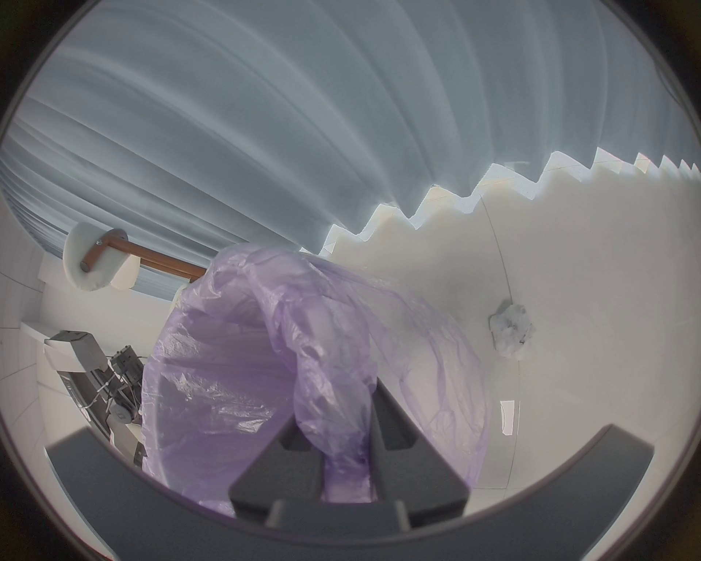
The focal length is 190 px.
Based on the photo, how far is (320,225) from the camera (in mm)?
709

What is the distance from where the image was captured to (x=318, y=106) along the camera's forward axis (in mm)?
300

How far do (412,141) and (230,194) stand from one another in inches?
20.03

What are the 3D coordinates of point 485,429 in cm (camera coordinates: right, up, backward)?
(29.0, -31.5, -28.3)

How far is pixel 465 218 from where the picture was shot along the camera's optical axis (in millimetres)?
480

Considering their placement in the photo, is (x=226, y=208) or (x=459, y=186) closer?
(x=459, y=186)

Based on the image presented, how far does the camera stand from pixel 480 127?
306 mm

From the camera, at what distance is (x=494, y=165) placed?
0.426 m

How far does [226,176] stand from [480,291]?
739 millimetres

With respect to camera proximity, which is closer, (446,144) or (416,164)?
(446,144)

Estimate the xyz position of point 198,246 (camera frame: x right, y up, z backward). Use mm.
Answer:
(-751, 173, -776)

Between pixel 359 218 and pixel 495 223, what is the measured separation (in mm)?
413

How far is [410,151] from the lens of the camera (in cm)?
39.9

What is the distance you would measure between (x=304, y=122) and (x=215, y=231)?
1.882 ft

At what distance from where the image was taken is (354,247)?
703 mm

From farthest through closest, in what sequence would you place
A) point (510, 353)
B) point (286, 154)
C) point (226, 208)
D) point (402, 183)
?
point (226, 208) → point (402, 183) → point (286, 154) → point (510, 353)

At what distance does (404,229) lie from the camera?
594 millimetres

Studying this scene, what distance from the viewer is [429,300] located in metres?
0.478

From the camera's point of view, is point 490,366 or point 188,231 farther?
point 188,231

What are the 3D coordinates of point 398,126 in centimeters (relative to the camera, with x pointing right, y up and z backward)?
(10.8, 33.9, -33.8)

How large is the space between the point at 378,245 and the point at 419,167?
0.281 m

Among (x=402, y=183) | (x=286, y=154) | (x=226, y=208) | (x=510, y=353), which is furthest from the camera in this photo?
(x=226, y=208)

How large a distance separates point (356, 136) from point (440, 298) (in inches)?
16.61
